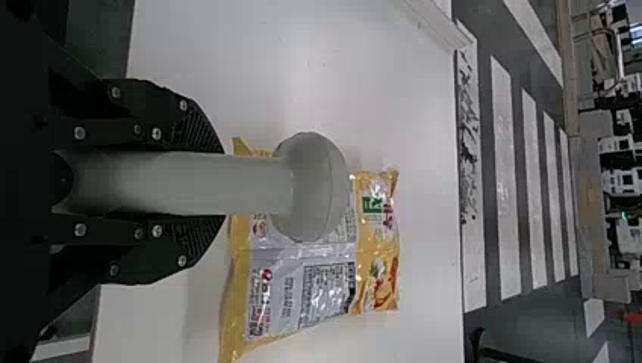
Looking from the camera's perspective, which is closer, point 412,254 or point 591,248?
point 412,254

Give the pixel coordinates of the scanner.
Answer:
[311, 185]

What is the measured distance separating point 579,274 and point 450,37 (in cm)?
606.2

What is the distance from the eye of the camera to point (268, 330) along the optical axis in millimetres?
275

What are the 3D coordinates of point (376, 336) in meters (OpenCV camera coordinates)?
(0.069, 0.216, 0.450)

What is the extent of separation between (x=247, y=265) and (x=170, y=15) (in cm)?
23.1

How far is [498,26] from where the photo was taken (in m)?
3.34

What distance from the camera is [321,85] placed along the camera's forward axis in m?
0.42

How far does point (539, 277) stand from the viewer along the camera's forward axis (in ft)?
11.88

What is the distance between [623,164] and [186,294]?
369.94 inches

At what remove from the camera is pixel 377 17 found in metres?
0.53

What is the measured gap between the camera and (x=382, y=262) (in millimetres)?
364

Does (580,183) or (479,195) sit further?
(580,183)

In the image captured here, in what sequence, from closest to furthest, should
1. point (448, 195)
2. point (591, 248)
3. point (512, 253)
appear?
point (448, 195)
point (512, 253)
point (591, 248)

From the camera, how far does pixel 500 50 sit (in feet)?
10.92

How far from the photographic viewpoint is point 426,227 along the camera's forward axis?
56.7 centimetres

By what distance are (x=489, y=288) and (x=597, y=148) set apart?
223.19 inches

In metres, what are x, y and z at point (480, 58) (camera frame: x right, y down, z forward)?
(1.384, -1.094, 2.927)
